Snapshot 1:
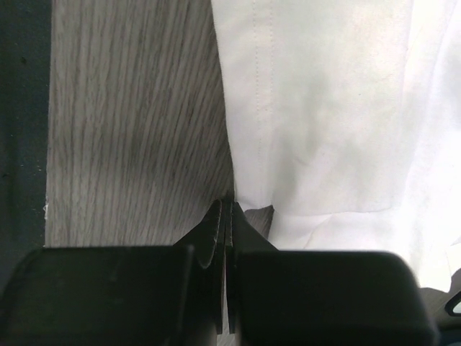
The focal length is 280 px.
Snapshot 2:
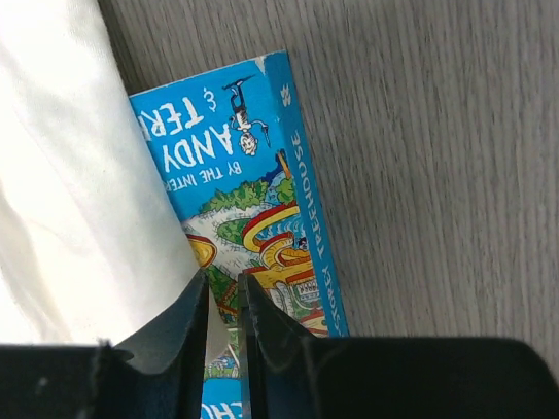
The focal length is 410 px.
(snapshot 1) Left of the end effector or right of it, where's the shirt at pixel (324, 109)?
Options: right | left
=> right
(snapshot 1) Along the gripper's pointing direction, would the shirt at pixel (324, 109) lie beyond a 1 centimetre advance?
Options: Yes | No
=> Yes
